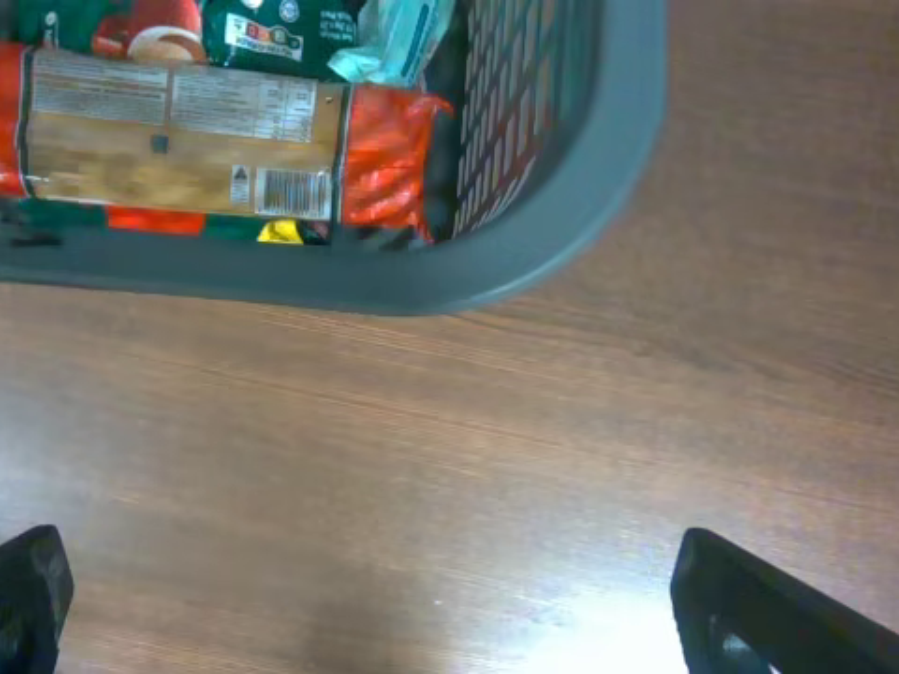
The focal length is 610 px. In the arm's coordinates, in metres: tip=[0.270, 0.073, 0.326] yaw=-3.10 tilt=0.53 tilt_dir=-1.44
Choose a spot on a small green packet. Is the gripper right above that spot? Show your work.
Small green packet: at (268, 36)
Going straight down, the gripper lands at: (398, 432)
Offset right in the image: about -0.077 m
Offset up in the image: about 0.237 m
Image right, in the arm's axes = (cos(yaw), sin(yaw)) = (cos(-3.10), sin(-3.10)) = (-0.999, -0.042)
Image up, in the arm's axes = (-sin(yaw), cos(yaw)) = (0.042, -0.999)
Move = offset right * image right + offset up * image up = -0.077 * (-0.999, -0.042) + 0.237 * (0.042, -0.999) = (0.087, -0.234) m
Goal = tip + move = (0.270, 0.073) + (0.087, -0.234) = (0.357, -0.161) m
Distance to move = sqrt(0.087^2 + (-0.234)^2) = 0.250 m
Lined up (within 0.02 m)? 0.250 >= 0.02, so no
